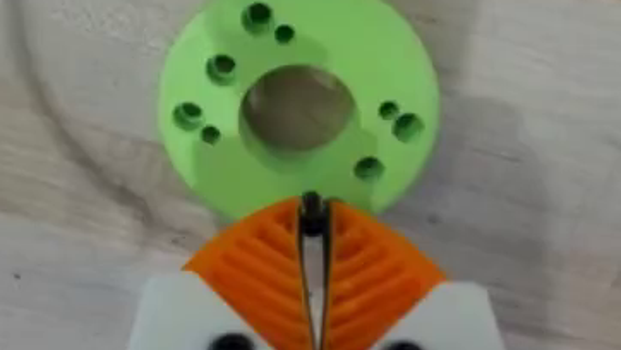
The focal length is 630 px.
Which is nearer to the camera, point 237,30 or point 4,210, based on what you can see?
point 237,30

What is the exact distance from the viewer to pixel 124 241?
0.800 ft

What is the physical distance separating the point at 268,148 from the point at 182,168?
30 mm

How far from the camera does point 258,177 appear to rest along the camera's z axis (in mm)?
213

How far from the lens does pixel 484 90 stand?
21.8 cm

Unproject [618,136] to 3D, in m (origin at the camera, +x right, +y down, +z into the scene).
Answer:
(0.111, -0.014, 0.228)

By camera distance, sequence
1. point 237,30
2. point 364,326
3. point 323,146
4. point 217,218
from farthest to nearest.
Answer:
1. point 217,218
2. point 323,146
3. point 237,30
4. point 364,326

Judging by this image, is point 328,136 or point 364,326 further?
point 328,136

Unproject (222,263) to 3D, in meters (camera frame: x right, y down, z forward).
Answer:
(-0.024, 0.024, 0.170)

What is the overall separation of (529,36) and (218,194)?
0.12 m

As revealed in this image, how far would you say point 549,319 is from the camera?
0.27m

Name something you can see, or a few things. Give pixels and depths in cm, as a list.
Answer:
- green disc [299,90]: 21.4 cm

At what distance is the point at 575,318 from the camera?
26.7 cm

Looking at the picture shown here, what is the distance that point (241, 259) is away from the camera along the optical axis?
17.1cm

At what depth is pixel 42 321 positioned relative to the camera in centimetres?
26.1

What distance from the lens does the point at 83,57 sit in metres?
0.21

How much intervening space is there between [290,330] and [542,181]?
0.418 ft

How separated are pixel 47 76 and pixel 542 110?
17.1cm
